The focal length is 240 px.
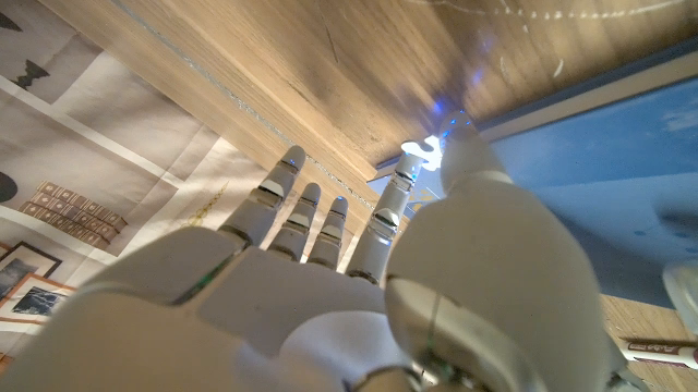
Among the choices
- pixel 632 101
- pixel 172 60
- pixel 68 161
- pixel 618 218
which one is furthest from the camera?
pixel 68 161

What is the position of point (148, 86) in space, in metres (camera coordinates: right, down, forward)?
(-0.387, -0.207, 0.462)

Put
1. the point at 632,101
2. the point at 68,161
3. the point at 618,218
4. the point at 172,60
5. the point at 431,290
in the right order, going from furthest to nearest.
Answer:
the point at 68,161 → the point at 172,60 → the point at 618,218 → the point at 632,101 → the point at 431,290

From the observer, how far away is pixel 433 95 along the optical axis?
0.138 m

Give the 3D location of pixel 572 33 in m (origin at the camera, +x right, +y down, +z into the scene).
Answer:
(0.077, -0.056, 0.086)

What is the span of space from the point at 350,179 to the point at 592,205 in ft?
0.767

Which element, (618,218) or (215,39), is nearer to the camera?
(618,218)

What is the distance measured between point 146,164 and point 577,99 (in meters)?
0.602

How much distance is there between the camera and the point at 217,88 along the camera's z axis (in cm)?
29.6

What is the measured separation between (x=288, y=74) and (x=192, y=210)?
0.406 metres

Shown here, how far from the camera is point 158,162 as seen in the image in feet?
1.535

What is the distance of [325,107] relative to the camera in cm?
20.7

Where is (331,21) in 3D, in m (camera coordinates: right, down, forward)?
(-0.012, -0.092, 0.133)

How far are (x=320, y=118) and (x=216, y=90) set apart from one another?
0.557 ft

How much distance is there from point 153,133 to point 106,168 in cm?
9.3

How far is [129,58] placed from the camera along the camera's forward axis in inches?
15.01

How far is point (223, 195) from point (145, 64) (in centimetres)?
23.1

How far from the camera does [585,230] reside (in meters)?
0.141

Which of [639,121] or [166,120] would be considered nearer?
[639,121]

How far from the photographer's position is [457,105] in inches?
5.34

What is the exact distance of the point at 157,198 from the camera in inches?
18.32

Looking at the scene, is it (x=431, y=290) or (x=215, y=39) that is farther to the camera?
(x=215, y=39)

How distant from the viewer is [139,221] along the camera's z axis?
444 mm
